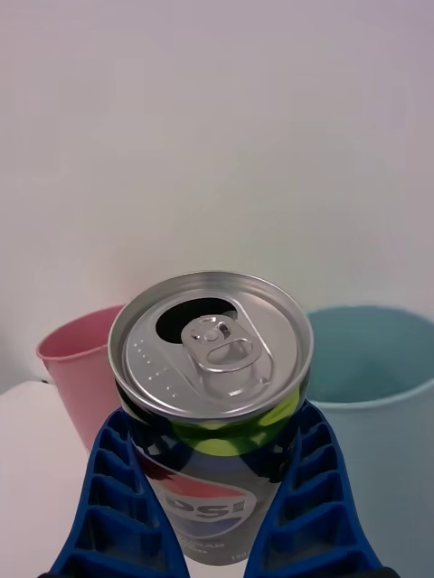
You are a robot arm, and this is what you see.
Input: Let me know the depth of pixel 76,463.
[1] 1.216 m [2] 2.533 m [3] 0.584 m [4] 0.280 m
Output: [3]
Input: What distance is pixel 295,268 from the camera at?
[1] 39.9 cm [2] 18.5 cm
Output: [1]
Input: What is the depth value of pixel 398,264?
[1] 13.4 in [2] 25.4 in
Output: [1]
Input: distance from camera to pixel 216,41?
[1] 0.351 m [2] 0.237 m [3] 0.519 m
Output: [1]
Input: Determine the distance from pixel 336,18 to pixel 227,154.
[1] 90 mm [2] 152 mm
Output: [2]
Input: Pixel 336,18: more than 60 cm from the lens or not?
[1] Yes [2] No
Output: [2]
